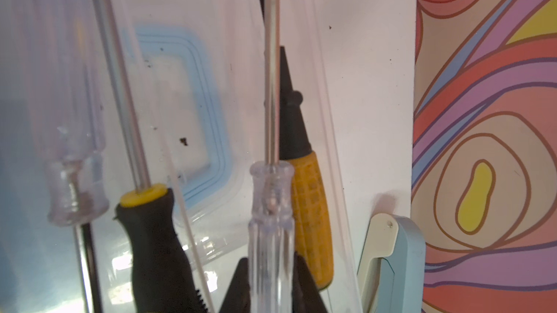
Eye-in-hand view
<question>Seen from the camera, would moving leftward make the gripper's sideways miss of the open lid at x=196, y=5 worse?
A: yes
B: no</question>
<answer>B: no</answer>
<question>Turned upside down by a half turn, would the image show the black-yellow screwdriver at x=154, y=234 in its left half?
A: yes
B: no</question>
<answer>B: no</answer>
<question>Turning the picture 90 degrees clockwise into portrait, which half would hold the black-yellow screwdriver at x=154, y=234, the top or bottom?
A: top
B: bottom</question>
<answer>A: top</answer>
